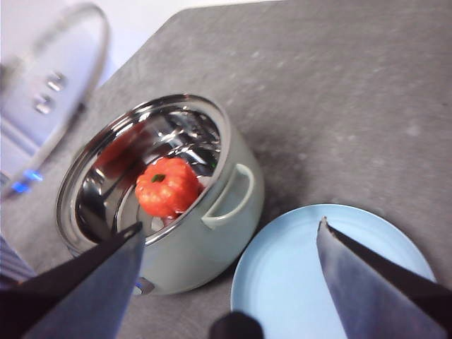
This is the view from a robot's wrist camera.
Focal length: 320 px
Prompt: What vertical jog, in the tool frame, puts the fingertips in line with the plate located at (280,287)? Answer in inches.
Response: Down by 7.3 inches

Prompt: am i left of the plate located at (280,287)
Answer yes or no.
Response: Yes

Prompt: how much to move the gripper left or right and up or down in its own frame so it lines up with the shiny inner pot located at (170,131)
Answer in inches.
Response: Left by 3.5 inches and down by 1.7 inches

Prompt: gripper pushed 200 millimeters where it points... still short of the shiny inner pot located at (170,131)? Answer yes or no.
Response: Yes

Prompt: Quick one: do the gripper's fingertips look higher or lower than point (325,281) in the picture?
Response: Higher

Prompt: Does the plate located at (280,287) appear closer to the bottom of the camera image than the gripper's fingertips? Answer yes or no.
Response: Yes

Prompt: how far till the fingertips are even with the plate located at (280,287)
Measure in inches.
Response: Roughly 6.8 inches

